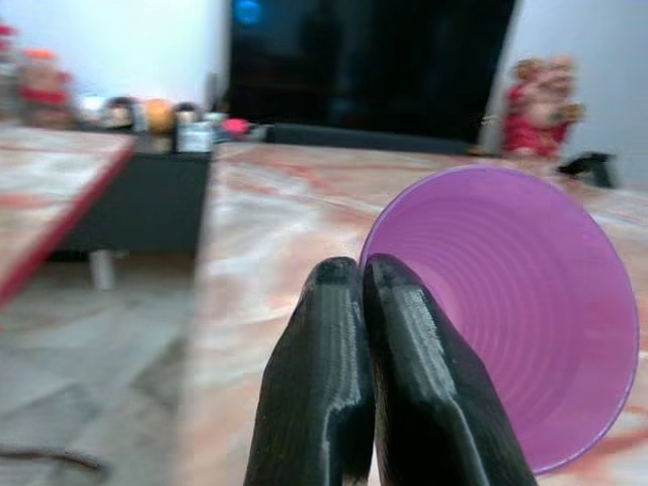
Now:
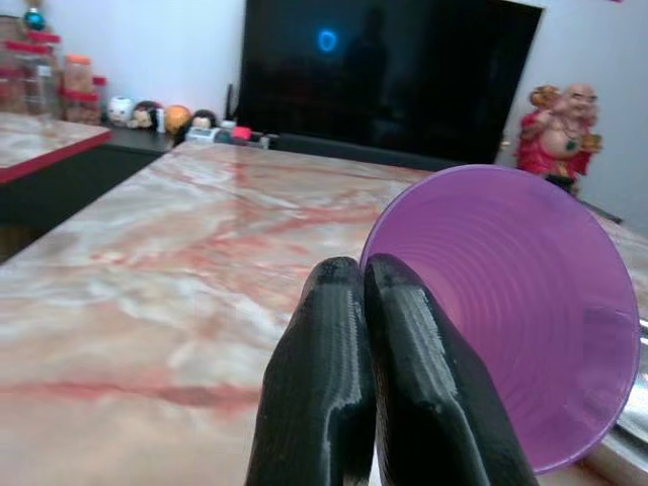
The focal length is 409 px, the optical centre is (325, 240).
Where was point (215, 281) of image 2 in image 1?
hidden
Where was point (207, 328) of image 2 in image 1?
hidden
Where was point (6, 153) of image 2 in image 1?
[56, 180]
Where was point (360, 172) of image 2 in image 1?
[413, 164]
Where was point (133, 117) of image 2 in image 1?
[106, 116]
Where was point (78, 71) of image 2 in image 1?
[41, 67]
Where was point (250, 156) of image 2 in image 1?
[299, 156]
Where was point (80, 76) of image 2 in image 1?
[43, 73]
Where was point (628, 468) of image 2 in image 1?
out of view
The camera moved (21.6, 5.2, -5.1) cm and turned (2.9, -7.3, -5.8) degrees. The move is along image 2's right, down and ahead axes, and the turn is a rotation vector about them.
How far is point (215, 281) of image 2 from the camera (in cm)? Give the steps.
Same point in image 1: hidden, so can't triangulate
Depth: about 36.5 cm
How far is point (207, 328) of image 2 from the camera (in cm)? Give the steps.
Same point in image 1: hidden, so can't triangulate
Depth: about 30.4 cm
